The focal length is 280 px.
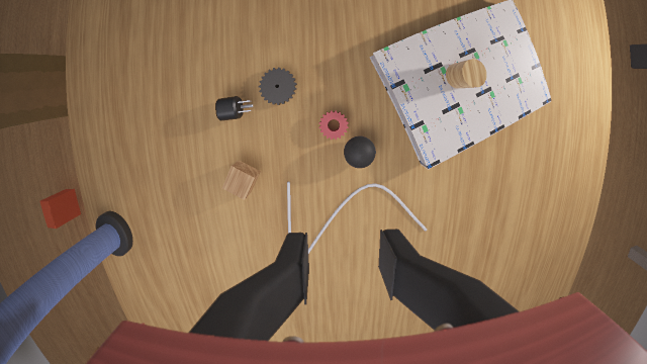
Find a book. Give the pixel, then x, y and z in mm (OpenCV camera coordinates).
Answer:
[462,110], at (186, -96, 333)

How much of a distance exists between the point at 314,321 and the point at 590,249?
7.225ft

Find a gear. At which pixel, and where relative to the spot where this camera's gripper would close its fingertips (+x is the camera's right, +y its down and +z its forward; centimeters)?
[339, 129], offset (1.0, -10.3, 22.1)

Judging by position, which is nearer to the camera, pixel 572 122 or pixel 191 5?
pixel 191 5

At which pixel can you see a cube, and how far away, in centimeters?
(241, 179), 36.2 centimeters

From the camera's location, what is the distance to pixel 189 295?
1.533ft

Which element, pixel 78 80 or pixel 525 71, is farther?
pixel 78 80

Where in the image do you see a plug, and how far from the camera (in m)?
(230,108), 0.335 m

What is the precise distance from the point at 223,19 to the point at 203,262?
39.5 centimetres

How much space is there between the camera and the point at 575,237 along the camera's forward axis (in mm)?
424

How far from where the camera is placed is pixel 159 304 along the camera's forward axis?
481mm

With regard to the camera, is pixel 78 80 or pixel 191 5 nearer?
pixel 191 5

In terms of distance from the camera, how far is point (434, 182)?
39.6 cm

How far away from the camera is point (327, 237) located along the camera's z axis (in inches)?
16.66

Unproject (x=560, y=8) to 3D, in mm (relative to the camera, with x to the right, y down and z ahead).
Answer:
(429, -314, 300)

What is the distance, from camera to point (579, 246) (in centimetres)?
43.1

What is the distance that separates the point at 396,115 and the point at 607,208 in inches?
85.03

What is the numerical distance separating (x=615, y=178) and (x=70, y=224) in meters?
3.846

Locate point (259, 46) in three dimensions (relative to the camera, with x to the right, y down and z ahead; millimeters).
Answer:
(-89, -188, 346)

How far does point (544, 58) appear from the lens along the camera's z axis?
0.332 m

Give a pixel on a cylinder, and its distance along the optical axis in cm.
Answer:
[466, 74], 27.4 cm

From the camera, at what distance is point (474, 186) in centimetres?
39.7

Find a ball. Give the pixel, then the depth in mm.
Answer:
(359, 152), 343 mm
